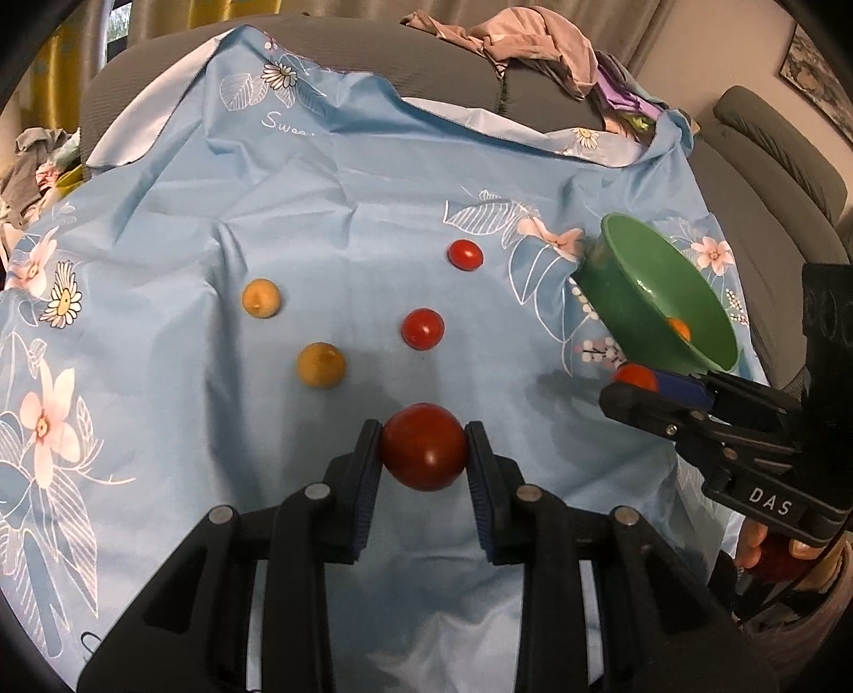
1. In three-dimensional space, how far apart are the red tomato at pixel [425, 443] and the green bowl at pixel [638, 299]? Tell me briefly.
Estimated: 8.1 in.
2. Out of the red tomato at pixel [425, 443] and the blue cloth at pixel [152, 405], which one is the farther away? Answer in a sentence.
The farther one is the blue cloth.
3. Does the width of the red tomato at pixel [425, 443] exceed 0.6 in?
Yes.
